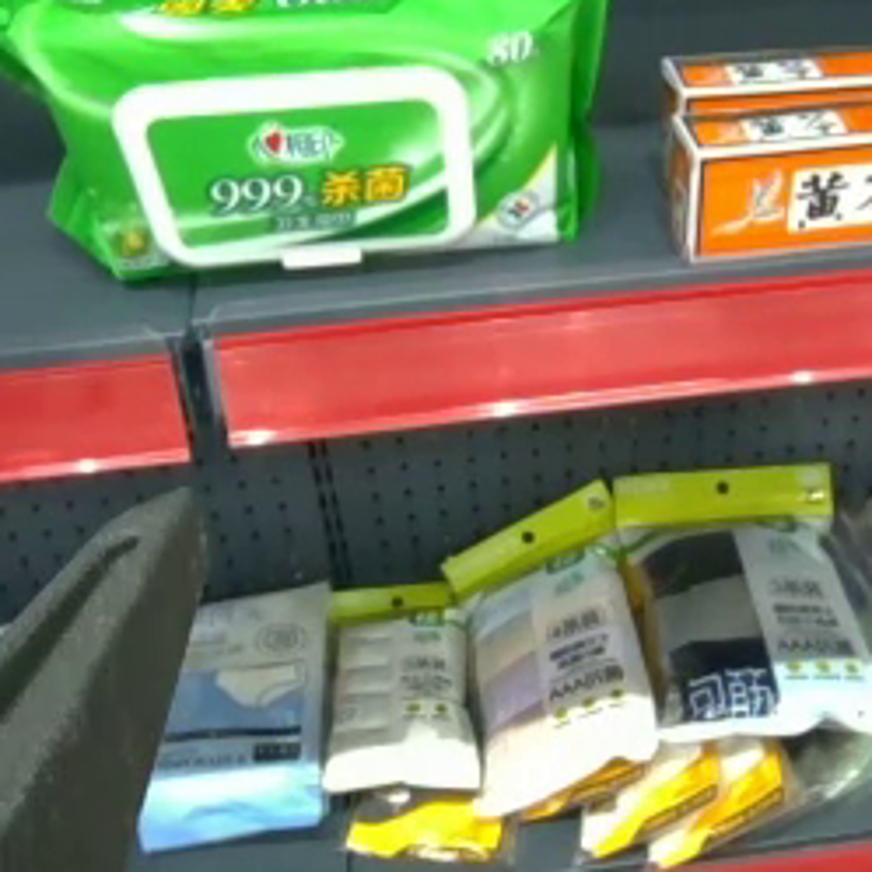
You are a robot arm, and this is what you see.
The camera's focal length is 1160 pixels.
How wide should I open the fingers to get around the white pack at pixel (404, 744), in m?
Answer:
0.09 meters
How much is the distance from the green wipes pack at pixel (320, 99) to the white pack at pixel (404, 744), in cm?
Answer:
roughly 45 centimeters
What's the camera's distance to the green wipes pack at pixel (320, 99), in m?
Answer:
Its depth is about 0.38 meters.
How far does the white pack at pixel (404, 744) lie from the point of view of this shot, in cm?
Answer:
The camera is 74 centimeters from the white pack at pixel (404, 744).
